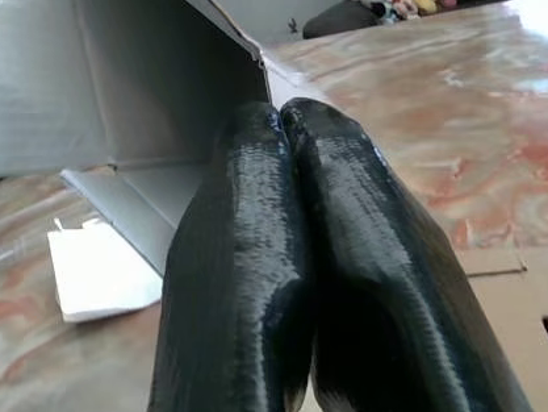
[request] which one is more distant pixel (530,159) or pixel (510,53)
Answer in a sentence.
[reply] In this photo, of pixel (530,159) and pixel (510,53), the more distant one is pixel (510,53).
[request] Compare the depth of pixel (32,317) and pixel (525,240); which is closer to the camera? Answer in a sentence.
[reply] In the comparison between pixel (32,317) and pixel (525,240), the closer to the camera is pixel (525,240).
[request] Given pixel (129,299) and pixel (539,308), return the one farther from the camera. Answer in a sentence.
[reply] Checking pixel (129,299) against pixel (539,308), the farther from the camera turns out to be pixel (129,299).
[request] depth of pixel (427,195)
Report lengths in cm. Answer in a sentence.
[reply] Pixel (427,195) appears at a camera distance of 34.5 cm.
